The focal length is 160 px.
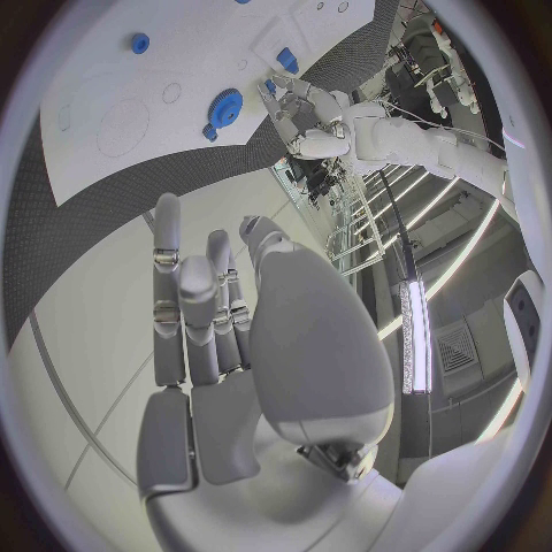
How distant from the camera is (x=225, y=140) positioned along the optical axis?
28.1 centimetres

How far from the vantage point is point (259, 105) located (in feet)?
0.79

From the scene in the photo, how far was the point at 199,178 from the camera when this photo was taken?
0.34 metres

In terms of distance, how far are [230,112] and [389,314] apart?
7.890ft

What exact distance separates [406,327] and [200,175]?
779 millimetres

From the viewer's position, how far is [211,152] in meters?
0.28

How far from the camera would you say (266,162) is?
2.005 ft

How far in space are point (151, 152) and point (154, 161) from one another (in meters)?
0.02

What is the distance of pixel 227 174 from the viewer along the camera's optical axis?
1.440 feet

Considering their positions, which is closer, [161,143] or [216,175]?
[161,143]

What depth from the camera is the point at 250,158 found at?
17.86 inches

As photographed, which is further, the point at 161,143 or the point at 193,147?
the point at 193,147

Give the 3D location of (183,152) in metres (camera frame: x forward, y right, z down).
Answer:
(0.215, -0.155, -0.174)

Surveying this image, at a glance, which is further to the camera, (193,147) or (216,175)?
(216,175)

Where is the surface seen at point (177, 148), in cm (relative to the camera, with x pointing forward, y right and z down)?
(19.7, -15.6, -16.8)

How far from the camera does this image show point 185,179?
0.29 m

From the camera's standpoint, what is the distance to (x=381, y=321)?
178.8 centimetres

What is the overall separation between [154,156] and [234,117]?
13.7 cm

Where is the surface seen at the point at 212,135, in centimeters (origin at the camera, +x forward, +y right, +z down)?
(20.9, -9.9, -18.9)

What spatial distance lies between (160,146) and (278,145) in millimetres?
478

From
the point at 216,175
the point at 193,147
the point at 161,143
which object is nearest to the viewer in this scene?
the point at 161,143

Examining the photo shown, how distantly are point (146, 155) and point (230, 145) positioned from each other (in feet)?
0.67

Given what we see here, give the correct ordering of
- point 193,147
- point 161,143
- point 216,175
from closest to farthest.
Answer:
point 161,143 < point 193,147 < point 216,175
